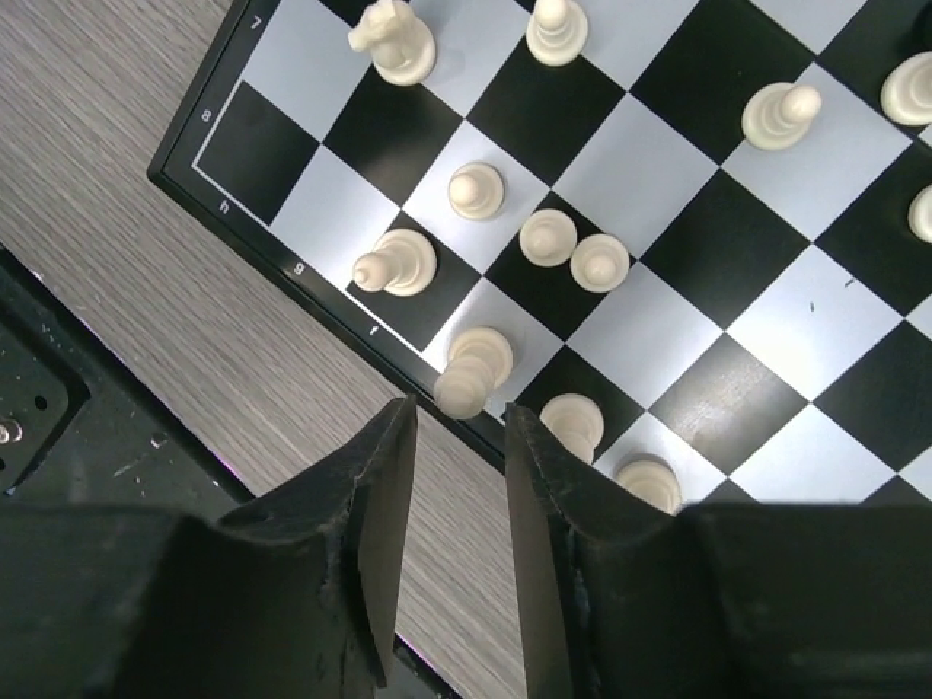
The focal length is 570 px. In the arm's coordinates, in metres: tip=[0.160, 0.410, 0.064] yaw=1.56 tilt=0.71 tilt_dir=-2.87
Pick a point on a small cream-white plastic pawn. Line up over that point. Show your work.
Small cream-white plastic pawn: pixel (481, 357)
Spot straight below the gripper: (457, 417)
Gap right in the picture ≈ 0.002 m
Gap up in the picture ≈ 0.012 m
Picture right, in the arm's axes = (cos(yaw), sin(yaw)) = (cos(1.56), sin(1.56)) = (0.011, 1.000)
Picture up, in the arm's axes = (-sin(yaw), cos(yaw)) = (-1.000, 0.011)
Move = gap right × picture right + gap up × picture up = 0.002 × (0.011, 1.000) + 0.012 × (-1.000, 0.011) = (-0.012, 0.002) m
New position = tip + move = (0.160, 0.410) + (-0.012, 0.002) = (0.148, 0.412) m
Distance to move = √((-0.012)² + 0.002²) = 0.012 m
Lined up already (within 0.02 m)? 0.012 < 0.02, so yes
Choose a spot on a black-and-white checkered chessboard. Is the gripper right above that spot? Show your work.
Black-and-white checkered chessboard: pixel (759, 353)
Spot straight below the gripper: (457, 417)
Gap right in the picture ≈ 0.078 m
Gap up in the picture ≈ 0.015 m
Picture right, in the arm's axes = (cos(yaw), sin(yaw)) = (cos(1.56), sin(1.56)) = (0.011, 1.000)
Picture up, in the arm's axes = (-sin(yaw), cos(yaw)) = (-1.000, 0.011)
Move = gap right × picture right + gap up × picture up = 0.078 × (0.011, 1.000) + 0.015 × (-1.000, 0.011) = (-0.014, 0.078) m
New position = tip + move = (0.160, 0.410) + (-0.014, 0.078) = (0.146, 0.488) m
Distance to move = √((-0.014)² + 0.078²) = 0.079 m
Lined up (within 0.02 m)? 0.079 ≥ 0.02, so no
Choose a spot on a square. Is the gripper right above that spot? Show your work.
Square: pixel (635, 174)
Spot straight below the gripper: (457, 417)
Gap right in the picture ≈ 0.042 m
Gap up in the picture ≈ 0.063 m
Picture right, in the arm's axes = (cos(yaw), sin(yaw)) = (cos(1.56), sin(1.56)) = (0.011, 1.000)
Picture up, in the arm's axes = (-sin(yaw), cos(yaw)) = (-1.000, 0.011)
Move = gap right × picture right + gap up × picture up = 0.042 × (0.011, 1.000) + 0.063 × (-1.000, 0.011) = (-0.063, 0.043) m
New position = tip + move = (0.160, 0.410) + (-0.063, 0.043) = (0.097, 0.453) m
Distance to move = √((-0.063)² + 0.043²) = 0.076 m
Lined up (within 0.02 m)? 0.076 ≥ 0.02, so no
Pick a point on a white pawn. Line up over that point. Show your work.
White pawn: pixel (778, 115)
Spot straight below the gripper: (457, 417)
Gap right in the picture ≈ 0.072 m
Gap up in the picture ≈ 0.074 m
Picture right, in the arm's axes = (cos(yaw), sin(yaw)) = (cos(1.56), sin(1.56)) = (0.011, 1.000)
Picture up, in the arm's axes = (-sin(yaw), cos(yaw)) = (-1.000, 0.011)
Move = gap right × picture right + gap up × picture up = 0.072 × (0.011, 1.000) + 0.074 × (-1.000, 0.011) = (-0.073, 0.073) m
New position = tip + move = (0.160, 0.410) + (-0.073, 0.073) = (0.087, 0.483) m
Distance to move = √((-0.073)² + 0.073²) = 0.103 m
Lined up already (within 0.02 m)? 0.103 ≥ 0.02, so no
